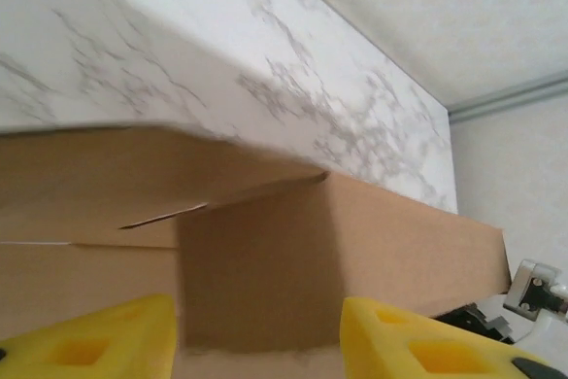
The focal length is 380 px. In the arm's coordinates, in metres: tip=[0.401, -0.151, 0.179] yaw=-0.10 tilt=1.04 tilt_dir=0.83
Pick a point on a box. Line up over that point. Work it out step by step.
Box: at (225, 218)
Going straight down, the gripper lands at: (47, 299)
Offset right in the image ≈ 0.012 m
Offset up in the image ≈ 0.030 m
Image right, in the arm's axes = (cos(yaw), sin(yaw)) = (cos(-0.10), sin(-0.10)) = (0.995, -0.100)
Image up, in the arm's axes = (-sin(yaw), cos(yaw)) = (0.100, 0.995)
Move = offset right × image right + offset up × image up = 0.012 × (0.995, -0.100) + 0.030 × (0.100, 0.995) = (0.015, 0.029) m
New position = tip + move = (0.401, -0.151) + (0.015, 0.029) = (0.416, -0.122) m
Distance to move = √(0.015² + 0.029²) = 0.033 m
Lined up to begin with (within 0.02 m)? 0.033 ≥ 0.02, so no
